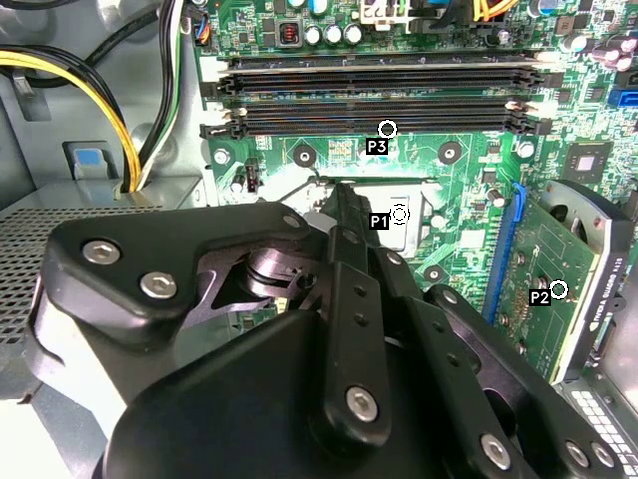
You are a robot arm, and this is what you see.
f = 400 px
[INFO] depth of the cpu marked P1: 21.8 cm
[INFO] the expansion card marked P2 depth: 17.3 cm
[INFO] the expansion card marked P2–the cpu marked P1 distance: 8.4 cm
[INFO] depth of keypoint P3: 19.5 cm
